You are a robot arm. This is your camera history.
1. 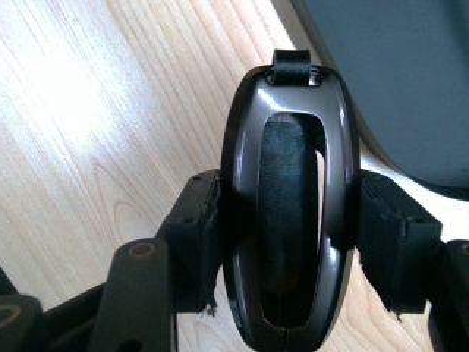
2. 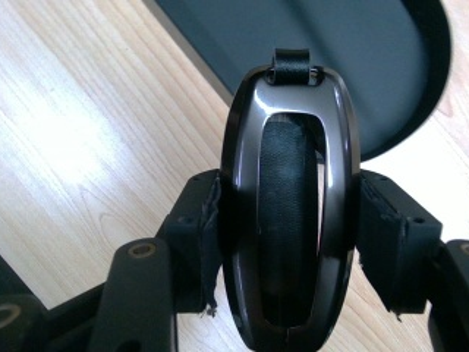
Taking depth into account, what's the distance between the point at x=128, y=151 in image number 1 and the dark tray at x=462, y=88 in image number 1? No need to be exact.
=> around 20 cm
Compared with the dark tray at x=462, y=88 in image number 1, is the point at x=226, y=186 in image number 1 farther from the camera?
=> no
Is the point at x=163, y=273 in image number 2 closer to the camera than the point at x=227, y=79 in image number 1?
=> yes
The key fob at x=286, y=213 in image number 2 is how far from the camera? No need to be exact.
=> around 9 cm
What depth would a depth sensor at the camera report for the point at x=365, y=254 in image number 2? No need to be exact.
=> around 9 cm
